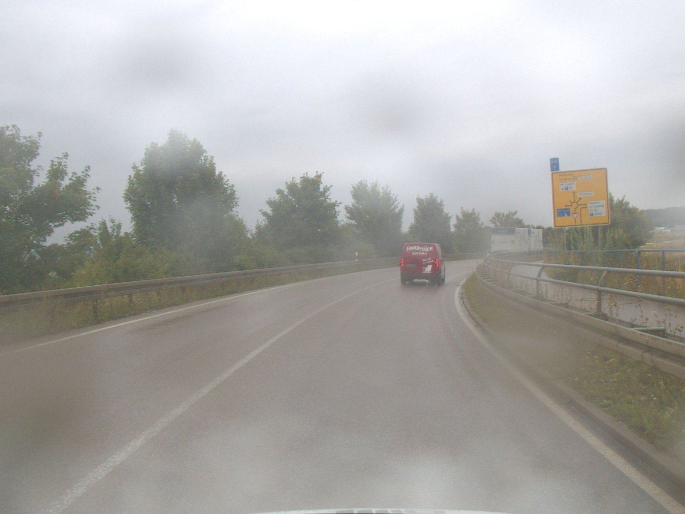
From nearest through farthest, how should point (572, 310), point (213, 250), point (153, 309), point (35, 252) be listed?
point (572, 310) → point (153, 309) → point (35, 252) → point (213, 250)

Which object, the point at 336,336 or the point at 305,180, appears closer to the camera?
the point at 336,336

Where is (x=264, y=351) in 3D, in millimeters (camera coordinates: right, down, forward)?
(-1190, 1389, 10637)

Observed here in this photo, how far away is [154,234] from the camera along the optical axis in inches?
1265

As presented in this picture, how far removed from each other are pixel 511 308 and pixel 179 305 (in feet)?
30.4

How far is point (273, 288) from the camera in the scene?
28123 mm

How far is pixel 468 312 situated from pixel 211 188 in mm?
17611

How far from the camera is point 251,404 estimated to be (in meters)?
6.99

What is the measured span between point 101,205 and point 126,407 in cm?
1327

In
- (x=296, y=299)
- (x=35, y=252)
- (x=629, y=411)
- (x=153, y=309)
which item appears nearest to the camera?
(x=629, y=411)

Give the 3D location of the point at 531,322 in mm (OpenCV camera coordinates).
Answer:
(3441, 1145, 12570)

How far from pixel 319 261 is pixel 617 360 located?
4056 centimetres

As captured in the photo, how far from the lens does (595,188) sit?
47.6 m

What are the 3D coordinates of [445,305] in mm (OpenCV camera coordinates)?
(3054, 1382, 20551)

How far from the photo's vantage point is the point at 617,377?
23.9 feet

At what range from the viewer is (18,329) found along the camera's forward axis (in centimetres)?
1160

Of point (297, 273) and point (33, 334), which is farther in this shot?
point (297, 273)

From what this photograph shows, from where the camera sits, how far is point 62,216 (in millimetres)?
19019

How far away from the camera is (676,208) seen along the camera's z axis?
45.8 m

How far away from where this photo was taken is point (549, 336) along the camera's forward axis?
10.8m

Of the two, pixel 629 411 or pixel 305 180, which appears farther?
pixel 305 180

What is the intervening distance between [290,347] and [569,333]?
4.33 metres

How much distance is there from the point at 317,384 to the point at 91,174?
45.7 ft
